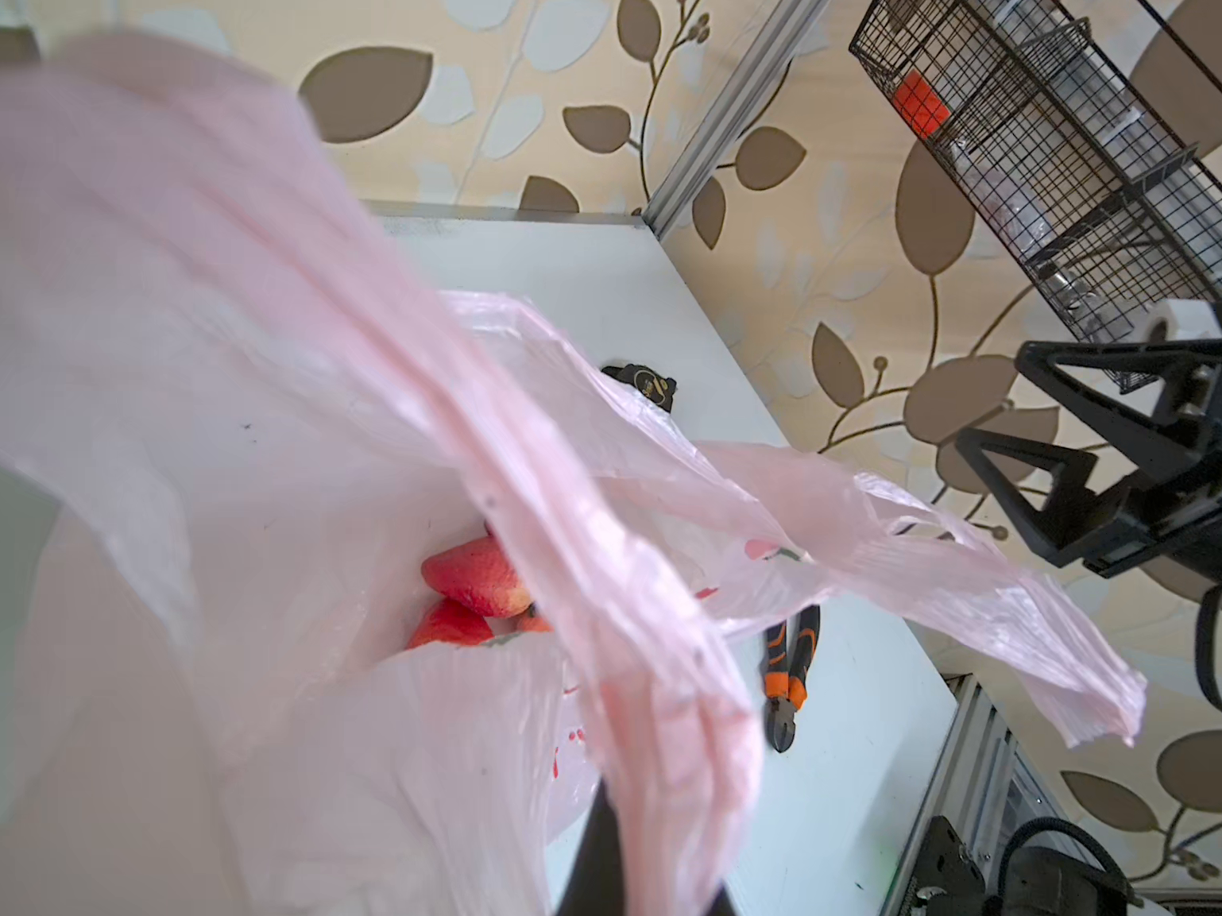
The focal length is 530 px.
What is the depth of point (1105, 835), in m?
0.630
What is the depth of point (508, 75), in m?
0.484
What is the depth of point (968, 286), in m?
0.581
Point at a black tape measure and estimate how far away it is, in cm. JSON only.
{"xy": [647, 376], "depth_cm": 53.5}
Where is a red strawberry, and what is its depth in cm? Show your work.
Pixel: (473, 574)
Endpoints: (453, 548), (495, 616)
Span in pixels = √((495 − 453)² + (616 − 548)²) = 80 px
True span ≈ 4.8 cm
Distance from the camera = focal length × true span ÷ span in pixels = 530 × 4.8 ÷ 80 = 31.8 cm
